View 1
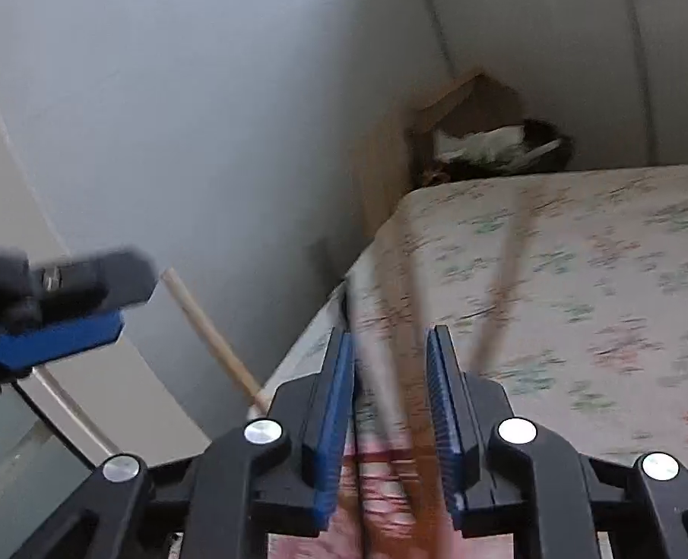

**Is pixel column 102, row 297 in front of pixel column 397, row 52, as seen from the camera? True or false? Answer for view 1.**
True

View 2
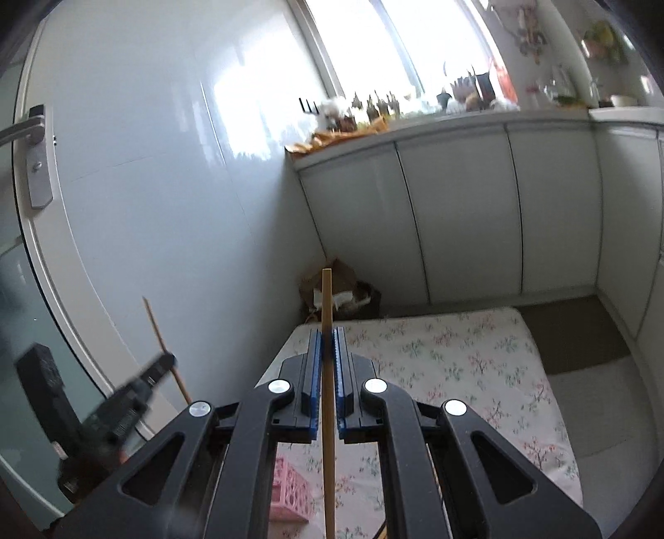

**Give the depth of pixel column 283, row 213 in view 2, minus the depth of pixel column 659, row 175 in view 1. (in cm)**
45.2 cm

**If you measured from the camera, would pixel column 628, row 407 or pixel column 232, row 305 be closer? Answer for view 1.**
Pixel column 628, row 407

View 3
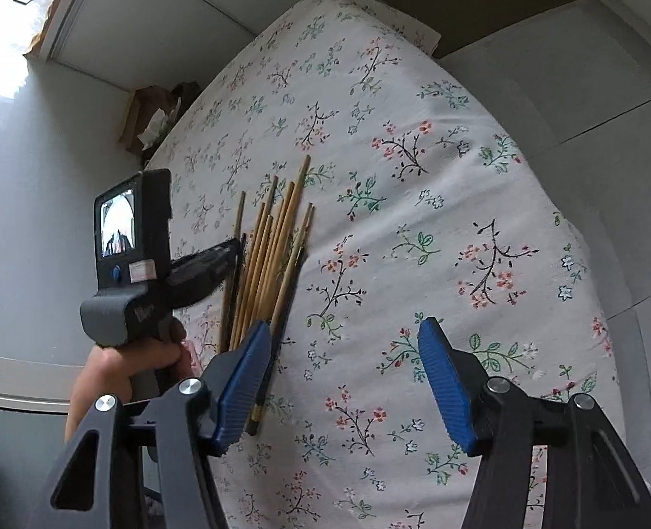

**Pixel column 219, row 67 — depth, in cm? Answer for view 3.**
78.2 cm

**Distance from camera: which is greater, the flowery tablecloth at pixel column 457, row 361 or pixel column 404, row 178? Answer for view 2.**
Pixel column 404, row 178

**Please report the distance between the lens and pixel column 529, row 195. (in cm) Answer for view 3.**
16.0 cm

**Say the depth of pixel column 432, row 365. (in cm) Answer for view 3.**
9.8 cm

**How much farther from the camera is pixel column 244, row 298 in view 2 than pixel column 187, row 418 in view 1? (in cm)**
34.4 cm

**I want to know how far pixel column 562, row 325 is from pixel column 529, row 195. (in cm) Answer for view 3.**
8.3 cm

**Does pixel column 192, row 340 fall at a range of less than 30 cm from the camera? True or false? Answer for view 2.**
False

